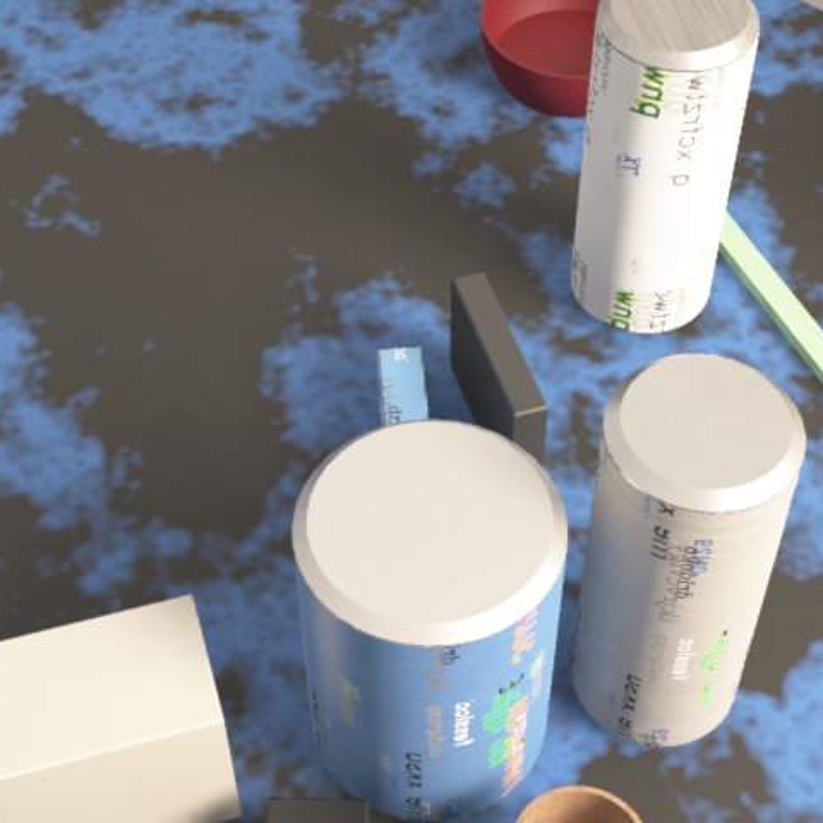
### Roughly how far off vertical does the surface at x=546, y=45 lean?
90°.

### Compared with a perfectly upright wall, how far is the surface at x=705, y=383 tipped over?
90°.

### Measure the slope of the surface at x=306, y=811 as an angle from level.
0°.

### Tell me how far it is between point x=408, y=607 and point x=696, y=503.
7.8 cm.

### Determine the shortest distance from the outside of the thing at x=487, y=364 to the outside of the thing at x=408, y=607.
5.3 cm.

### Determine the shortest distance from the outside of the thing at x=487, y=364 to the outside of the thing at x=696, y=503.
5.5 cm.

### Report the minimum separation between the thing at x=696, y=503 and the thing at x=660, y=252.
11.9 cm.

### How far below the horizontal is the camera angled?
51°.

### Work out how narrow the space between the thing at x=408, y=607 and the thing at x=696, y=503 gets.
1.0 cm.

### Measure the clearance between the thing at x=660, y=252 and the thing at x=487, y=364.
4.5 cm.

